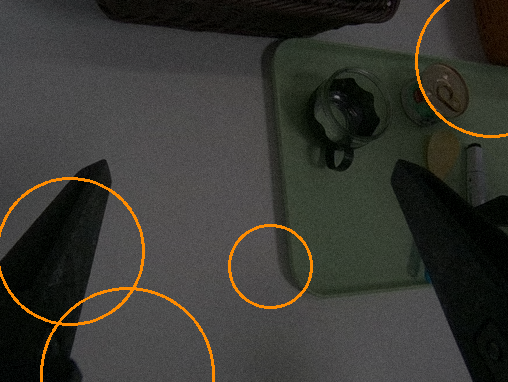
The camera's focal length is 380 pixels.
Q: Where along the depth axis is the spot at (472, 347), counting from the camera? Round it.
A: ~9 cm
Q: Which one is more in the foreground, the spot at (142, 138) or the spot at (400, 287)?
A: The spot at (142, 138)
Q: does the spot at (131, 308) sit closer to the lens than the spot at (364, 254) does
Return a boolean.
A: True
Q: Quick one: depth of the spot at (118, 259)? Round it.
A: ~31 cm
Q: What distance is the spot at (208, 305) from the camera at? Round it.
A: ~33 cm
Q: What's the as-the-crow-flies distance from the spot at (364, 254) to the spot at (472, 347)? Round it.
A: ~31 cm
